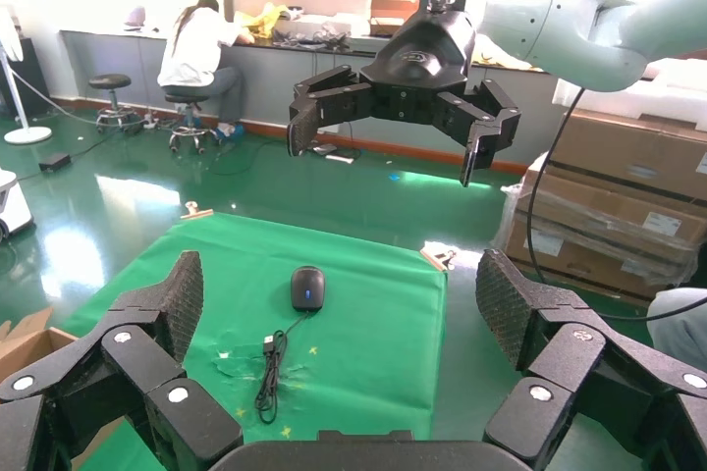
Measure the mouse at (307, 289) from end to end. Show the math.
Actual span: about 8.3 cm
Edges: (307, 266), (307, 312)
Apparent span = 312 - 266 = 46 px
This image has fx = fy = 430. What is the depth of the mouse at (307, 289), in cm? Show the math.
Distance from the camera = focal length * actual span / apparent span = 430 * 8.3 / 46 = 77.6 cm
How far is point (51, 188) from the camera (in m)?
2.574
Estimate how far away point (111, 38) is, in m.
3.406
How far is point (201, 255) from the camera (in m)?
0.852
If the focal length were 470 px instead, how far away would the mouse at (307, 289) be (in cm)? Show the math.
Distance from the camera = focal length * actual span / apparent span = 470 * 8.3 / 46 = 84.8 cm
